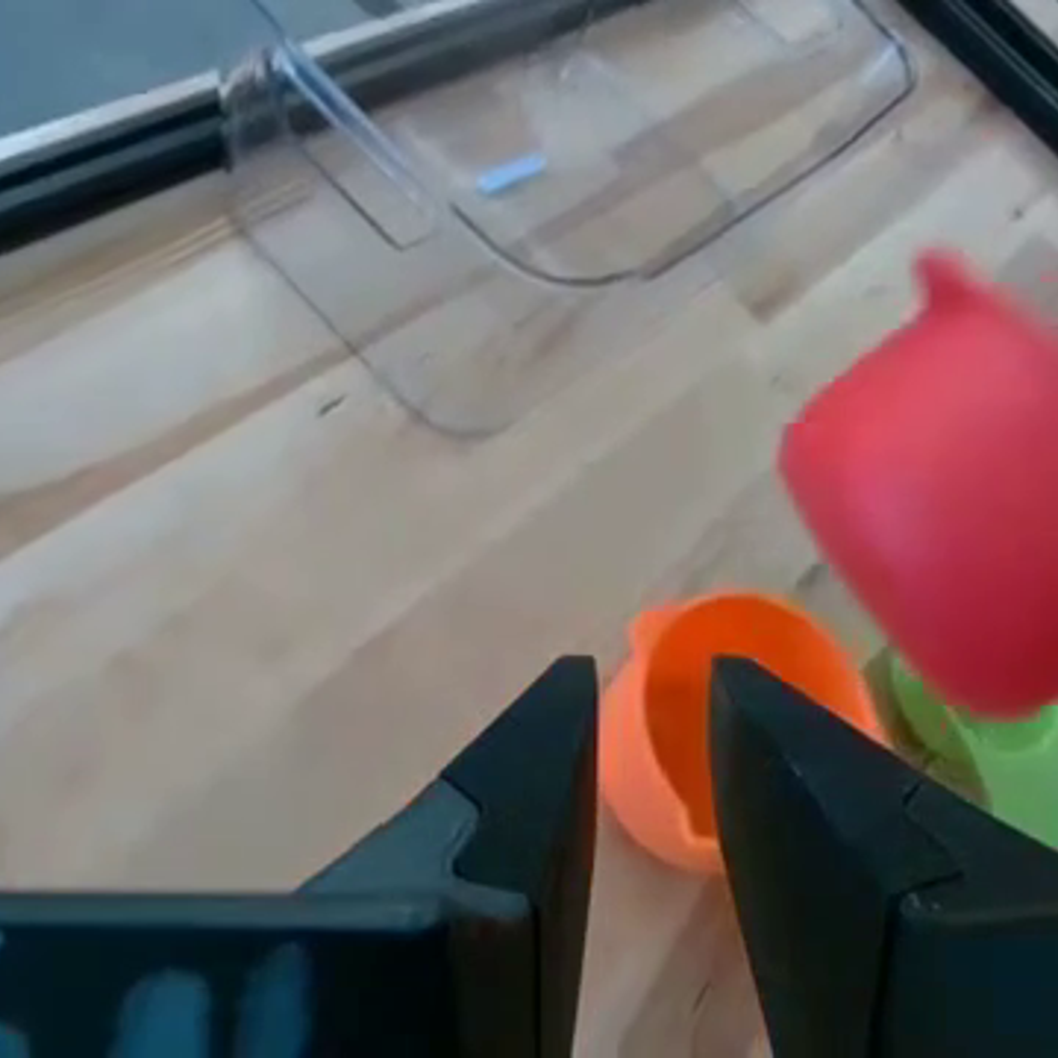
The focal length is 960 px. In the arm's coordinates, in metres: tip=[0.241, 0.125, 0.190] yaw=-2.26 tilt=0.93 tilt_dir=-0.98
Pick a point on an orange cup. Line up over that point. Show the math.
Orange cup: pixel (718, 627)
Going straight down, the gripper lands at: (366, 934)
Error right in the picture: about 0.096 m
Error up in the picture: about 0.092 m
Picture right, in the arm's axes = (cos(yaw), sin(yaw)) = (cos(-2.26), sin(-2.26)) = (-0.636, -0.772)
Picture up, in the arm's axes = (-sin(yaw), cos(yaw)) = (0.772, -0.636)
Move = error right * picture right + error up * picture up = 0.096 * (-0.636, -0.772) + 0.092 * (0.772, -0.636) = (0.010, -0.133) m
Target = tip + move = (0.241, 0.125) + (0.010, -0.133) = (0.251, -0.008) m
Length of the move = sqrt(0.010^2 + (-0.133)^2) = 0.133 m
Lined up to begin with (within 0.02 m)? 0.133 >= 0.02, so no
